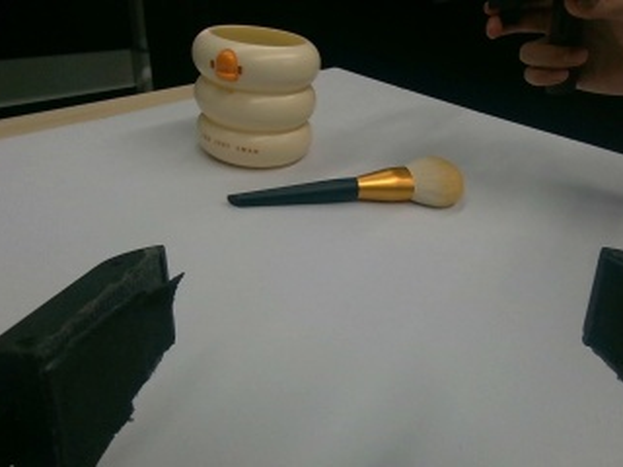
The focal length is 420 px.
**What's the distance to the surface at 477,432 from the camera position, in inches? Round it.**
around 7in

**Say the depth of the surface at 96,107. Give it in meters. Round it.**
around 0.44m

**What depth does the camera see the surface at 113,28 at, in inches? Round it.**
around 64in

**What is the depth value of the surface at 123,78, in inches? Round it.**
around 69in

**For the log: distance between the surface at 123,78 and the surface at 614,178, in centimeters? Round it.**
around 179cm

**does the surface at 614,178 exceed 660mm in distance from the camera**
no

